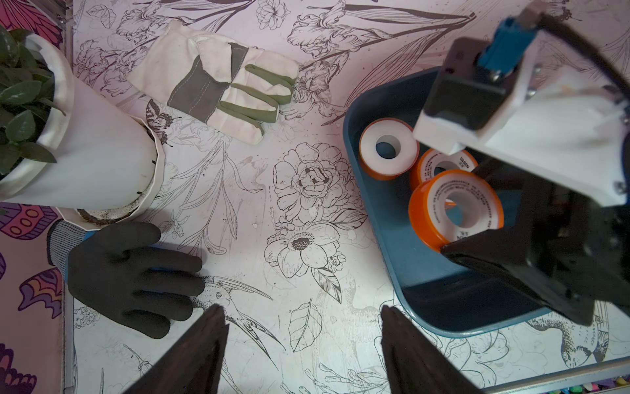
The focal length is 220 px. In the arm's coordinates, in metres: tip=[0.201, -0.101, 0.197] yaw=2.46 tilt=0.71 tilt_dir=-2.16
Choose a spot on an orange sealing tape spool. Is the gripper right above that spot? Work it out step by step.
Orange sealing tape spool: pixel (485, 205)
Spot straight below the gripper: (317, 273)
Error right in the image ~ 0.142 m
Error up in the image ~ 0.060 m
Image right, in the arm's axes = (cos(yaw), sin(yaw)) = (cos(2.46), sin(2.46)) = (-0.777, 0.630)
Image up, in the arm's axes = (-sin(yaw), cos(yaw)) = (-0.630, -0.777)
Move = error right * image right + error up * image up = 0.142 * (-0.777, 0.630) + 0.060 * (-0.630, -0.777) = (-0.148, 0.043) m
Goal = tip + move = (0.201, -0.101) + (-0.148, 0.043) = (0.053, -0.058) m
Distance to move = sqrt((-0.148)**2 + 0.043**2) = 0.154 m
Lined up (within 0.02 m)? 0.154 >= 0.02, so no
